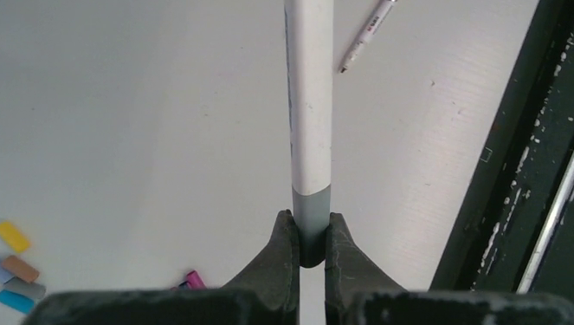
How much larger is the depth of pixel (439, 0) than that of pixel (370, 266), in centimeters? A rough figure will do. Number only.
25
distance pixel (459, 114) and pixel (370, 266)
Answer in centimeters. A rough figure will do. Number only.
30
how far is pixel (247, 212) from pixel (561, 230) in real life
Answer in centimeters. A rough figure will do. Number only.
31
